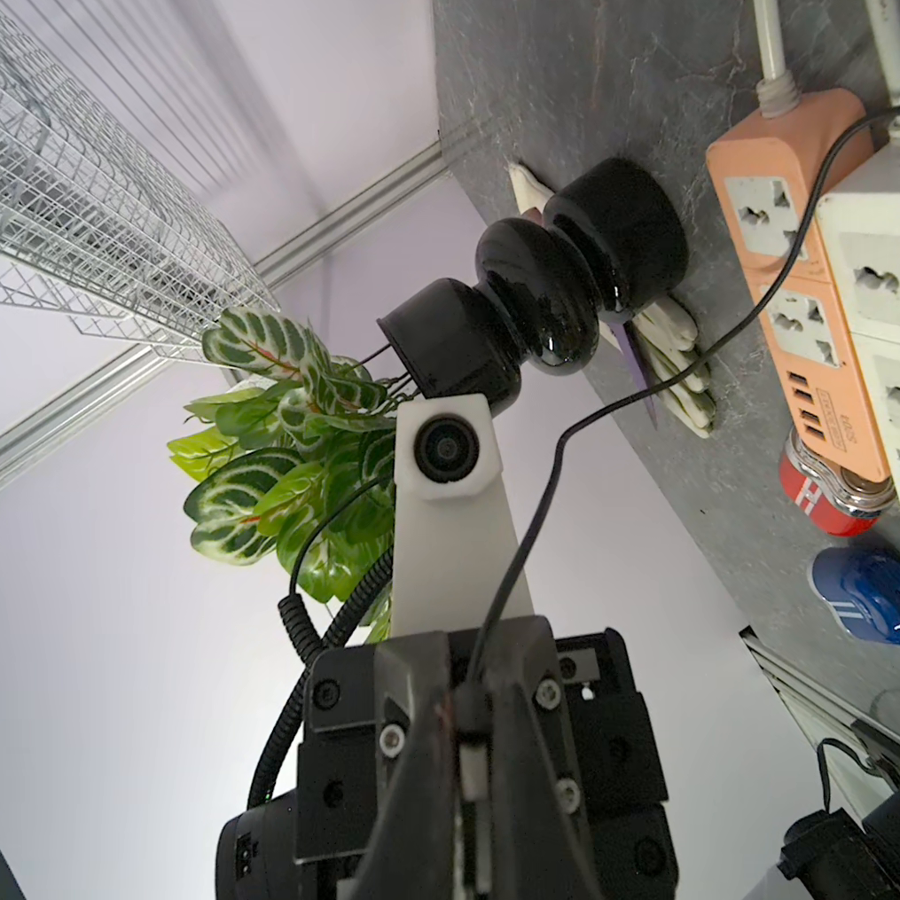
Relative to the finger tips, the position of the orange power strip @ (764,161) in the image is higher.
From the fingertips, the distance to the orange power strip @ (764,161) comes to 210 millimetres.
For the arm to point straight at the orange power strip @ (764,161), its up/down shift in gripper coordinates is 58 millimetres up.
